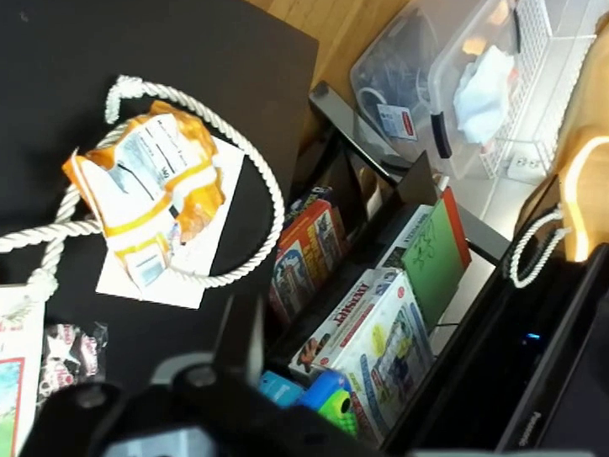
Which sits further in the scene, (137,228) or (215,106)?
(215,106)

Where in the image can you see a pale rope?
(277, 209)

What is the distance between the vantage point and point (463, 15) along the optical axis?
4.828 ft

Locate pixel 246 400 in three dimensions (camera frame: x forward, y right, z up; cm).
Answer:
(10.6, -1.0, -3.0)

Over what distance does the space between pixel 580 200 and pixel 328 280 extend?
76.9 centimetres

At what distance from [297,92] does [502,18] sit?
3.347ft

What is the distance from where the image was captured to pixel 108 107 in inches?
20.93

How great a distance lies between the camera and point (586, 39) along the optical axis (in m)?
1.864

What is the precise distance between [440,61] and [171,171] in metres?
0.992

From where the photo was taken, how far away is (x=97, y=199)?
0.482 metres

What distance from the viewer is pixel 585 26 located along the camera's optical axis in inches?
74.83

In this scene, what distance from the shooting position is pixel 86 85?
1.710 feet

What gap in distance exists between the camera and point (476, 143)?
4.945ft

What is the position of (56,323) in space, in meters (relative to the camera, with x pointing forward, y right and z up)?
(0.540, -0.217, -0.084)

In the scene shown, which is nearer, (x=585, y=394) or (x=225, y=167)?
(x=225, y=167)

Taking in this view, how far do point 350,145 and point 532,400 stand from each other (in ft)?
2.299

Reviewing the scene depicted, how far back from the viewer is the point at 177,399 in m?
0.110

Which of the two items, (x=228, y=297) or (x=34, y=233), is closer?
(x=34, y=233)
